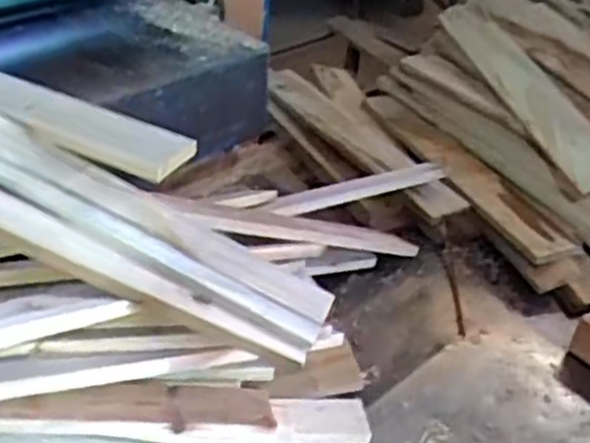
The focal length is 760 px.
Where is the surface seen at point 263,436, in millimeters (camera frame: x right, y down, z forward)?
(-28, 193, 686)

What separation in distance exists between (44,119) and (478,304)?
0.57m

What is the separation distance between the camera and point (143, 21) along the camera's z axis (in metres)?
0.99

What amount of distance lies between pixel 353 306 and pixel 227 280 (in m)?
0.28

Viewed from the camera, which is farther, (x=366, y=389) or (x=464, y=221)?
(x=464, y=221)

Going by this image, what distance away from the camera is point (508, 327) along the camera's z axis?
3.058 ft

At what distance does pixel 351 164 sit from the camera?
1.15 m

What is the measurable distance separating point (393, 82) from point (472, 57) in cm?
13.9

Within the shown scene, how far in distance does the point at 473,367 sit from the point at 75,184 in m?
0.48

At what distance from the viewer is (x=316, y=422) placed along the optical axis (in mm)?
735

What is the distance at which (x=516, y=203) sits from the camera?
1.05 m

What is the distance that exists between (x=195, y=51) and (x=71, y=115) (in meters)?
0.23

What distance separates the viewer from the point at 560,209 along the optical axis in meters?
1.04

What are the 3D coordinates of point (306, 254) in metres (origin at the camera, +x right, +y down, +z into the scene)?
(0.014, 0.039, 0.901)

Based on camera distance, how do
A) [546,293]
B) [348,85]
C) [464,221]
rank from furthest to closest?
[348,85], [464,221], [546,293]

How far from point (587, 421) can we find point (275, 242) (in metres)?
0.40

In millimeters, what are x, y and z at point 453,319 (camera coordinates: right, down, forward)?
(197, 121, 930)

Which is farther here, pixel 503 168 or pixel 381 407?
pixel 503 168

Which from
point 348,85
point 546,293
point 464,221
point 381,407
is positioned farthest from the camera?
point 348,85

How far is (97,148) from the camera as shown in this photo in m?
0.70

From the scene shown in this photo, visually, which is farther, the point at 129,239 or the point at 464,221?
the point at 464,221

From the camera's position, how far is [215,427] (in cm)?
67.3

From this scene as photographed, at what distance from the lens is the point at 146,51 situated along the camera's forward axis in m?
0.91
